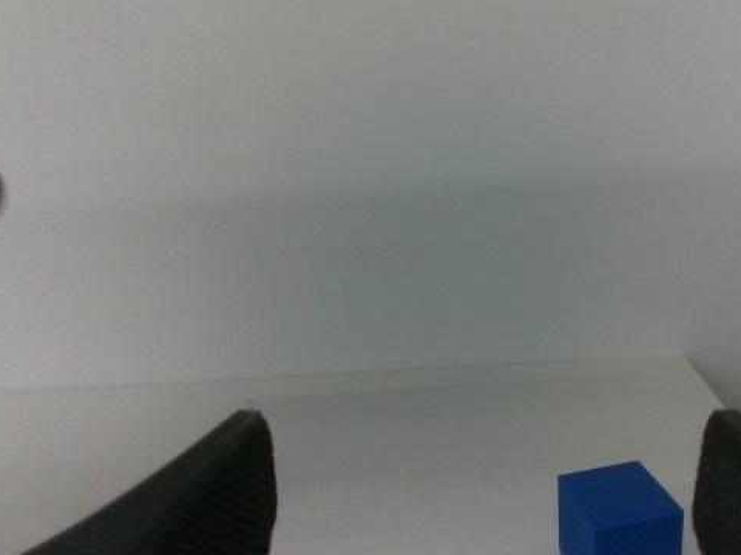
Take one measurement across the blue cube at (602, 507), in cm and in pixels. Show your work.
True size ≈ 6.3 cm
Edges: (559, 507), (681, 507)
Size in pixels = 681 - 559 = 122 px
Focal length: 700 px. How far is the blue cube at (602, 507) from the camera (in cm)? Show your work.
Depth = focal length × true size / size in pixels = 700 × 6.3 / 122 = 36.1 cm
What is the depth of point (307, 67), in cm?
58.8
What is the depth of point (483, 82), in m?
0.593
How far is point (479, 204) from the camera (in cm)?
62.6
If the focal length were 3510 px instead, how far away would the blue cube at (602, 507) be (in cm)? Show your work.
Depth = focal length × true size / size in pixels = 3510 × 6.3 / 122 = 181.3 cm
